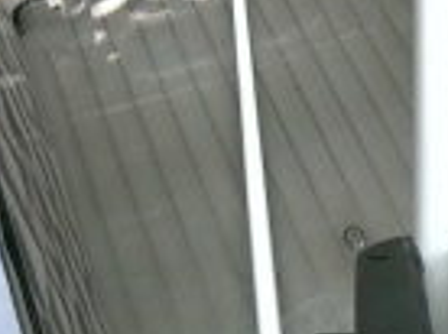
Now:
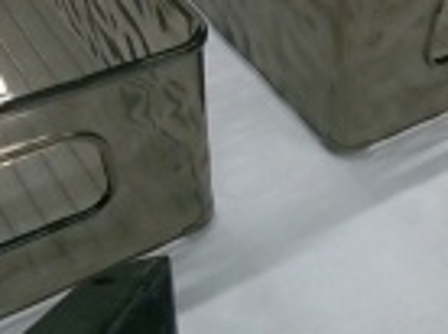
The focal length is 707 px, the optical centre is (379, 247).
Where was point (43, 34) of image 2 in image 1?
out of view
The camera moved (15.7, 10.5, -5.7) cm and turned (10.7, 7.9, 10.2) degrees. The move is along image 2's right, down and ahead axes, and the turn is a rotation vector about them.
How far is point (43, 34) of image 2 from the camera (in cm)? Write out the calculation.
In image 1: out of view, so can't triangulate
Estimated depth ~ 28.7 cm
